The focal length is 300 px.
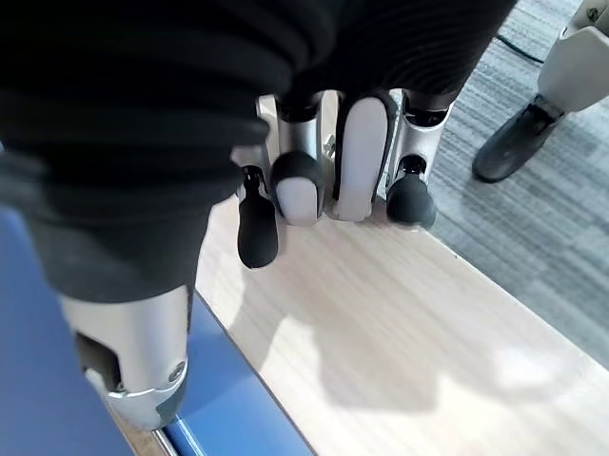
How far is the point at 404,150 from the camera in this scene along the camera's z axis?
0.419 ft

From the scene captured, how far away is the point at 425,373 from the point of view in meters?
0.147

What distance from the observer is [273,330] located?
0.501ft

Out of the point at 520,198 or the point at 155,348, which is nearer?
the point at 155,348

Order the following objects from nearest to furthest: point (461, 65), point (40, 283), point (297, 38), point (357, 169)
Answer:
point (297, 38) → point (461, 65) → point (357, 169) → point (40, 283)

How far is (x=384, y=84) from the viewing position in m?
0.085

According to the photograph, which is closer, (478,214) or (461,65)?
(461,65)

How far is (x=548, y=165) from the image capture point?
56.3 centimetres

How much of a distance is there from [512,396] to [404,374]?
5.0cm

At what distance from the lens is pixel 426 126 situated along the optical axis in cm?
11.8

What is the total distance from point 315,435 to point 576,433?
0.363 ft

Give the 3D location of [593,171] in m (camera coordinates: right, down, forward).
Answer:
(0.555, -0.132, 0.538)

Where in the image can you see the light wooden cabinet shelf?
[419,332]

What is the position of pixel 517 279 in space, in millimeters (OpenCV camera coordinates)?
(433, 69, 569)

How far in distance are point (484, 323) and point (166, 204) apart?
155mm

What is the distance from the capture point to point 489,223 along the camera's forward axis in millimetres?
589

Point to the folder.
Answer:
[57, 381]

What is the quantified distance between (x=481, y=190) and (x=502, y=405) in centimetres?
56.9

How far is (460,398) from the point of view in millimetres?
144
